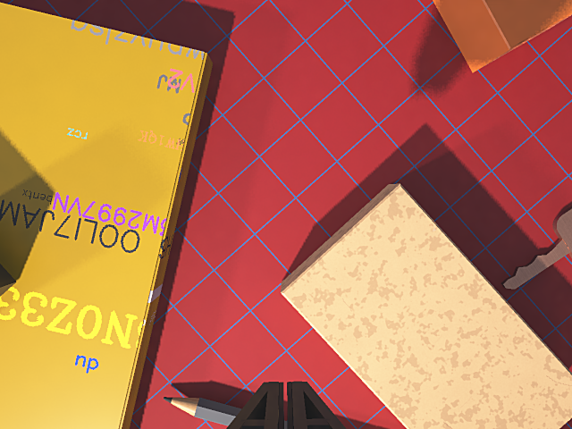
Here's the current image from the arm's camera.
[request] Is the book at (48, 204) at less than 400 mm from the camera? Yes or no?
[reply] Yes.
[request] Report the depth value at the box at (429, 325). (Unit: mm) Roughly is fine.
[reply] Around 209 mm.
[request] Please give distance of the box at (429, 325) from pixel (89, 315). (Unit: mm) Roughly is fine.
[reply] Around 138 mm.
